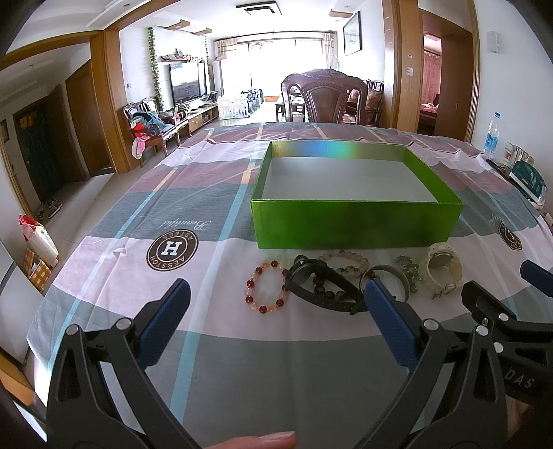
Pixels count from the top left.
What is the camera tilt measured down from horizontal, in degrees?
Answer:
40 deg
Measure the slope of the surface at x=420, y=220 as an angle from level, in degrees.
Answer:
89 deg
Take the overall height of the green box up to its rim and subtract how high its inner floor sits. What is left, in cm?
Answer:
6.8 cm
